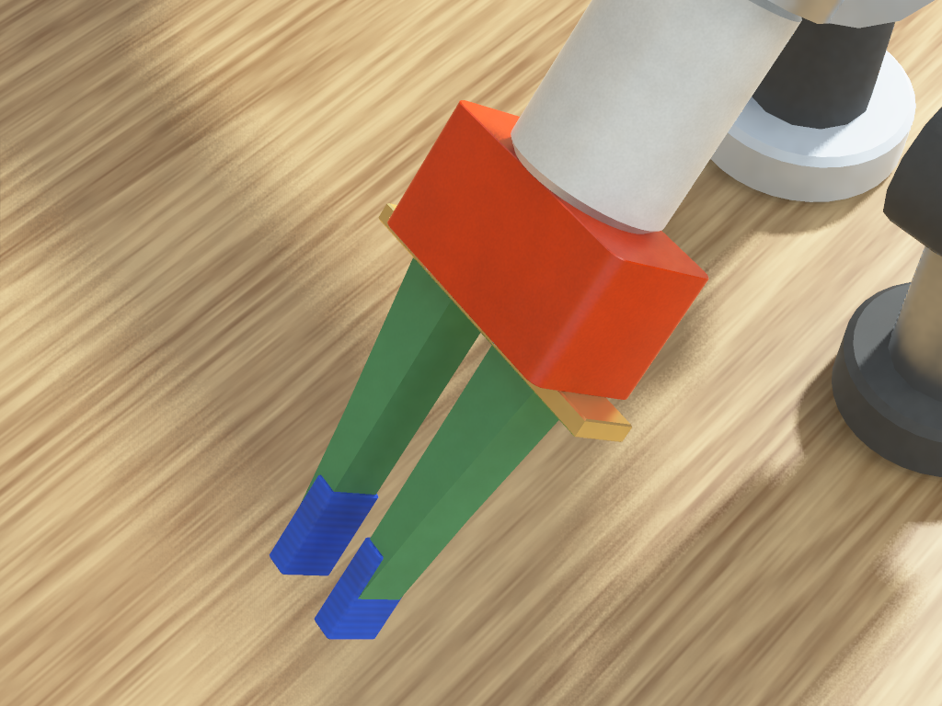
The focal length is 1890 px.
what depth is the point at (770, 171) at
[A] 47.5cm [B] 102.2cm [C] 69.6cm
[B] 102.2cm
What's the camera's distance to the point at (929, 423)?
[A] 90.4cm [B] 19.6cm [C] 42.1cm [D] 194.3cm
[A] 90.4cm
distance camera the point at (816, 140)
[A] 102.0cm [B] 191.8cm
[A] 102.0cm
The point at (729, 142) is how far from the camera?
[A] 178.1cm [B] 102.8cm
[B] 102.8cm
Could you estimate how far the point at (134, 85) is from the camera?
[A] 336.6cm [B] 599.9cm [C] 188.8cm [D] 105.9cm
[D] 105.9cm
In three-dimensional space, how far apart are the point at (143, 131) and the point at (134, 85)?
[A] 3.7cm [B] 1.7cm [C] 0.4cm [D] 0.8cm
[A] 3.7cm
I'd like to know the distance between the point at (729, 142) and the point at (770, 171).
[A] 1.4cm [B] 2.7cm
[B] 2.7cm
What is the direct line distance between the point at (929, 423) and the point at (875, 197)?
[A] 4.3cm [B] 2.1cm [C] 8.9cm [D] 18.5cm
[D] 18.5cm
